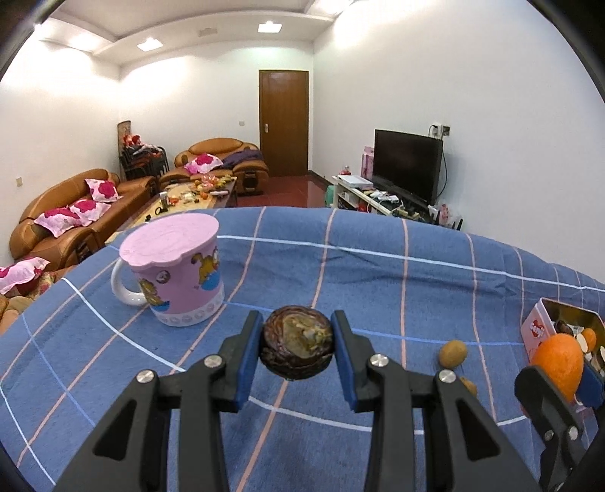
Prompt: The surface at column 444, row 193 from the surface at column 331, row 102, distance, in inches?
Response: Roughly 96.2 inches.

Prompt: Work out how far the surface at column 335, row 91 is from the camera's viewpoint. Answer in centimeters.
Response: Roughly 260.0 centimeters.

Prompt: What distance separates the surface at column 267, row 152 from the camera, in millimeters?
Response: Roughly 3804 millimeters.

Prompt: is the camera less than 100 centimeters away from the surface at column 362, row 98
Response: No.

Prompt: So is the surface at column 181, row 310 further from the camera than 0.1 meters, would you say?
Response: Yes.

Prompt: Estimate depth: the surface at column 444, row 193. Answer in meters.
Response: Roughly 1.296 meters.

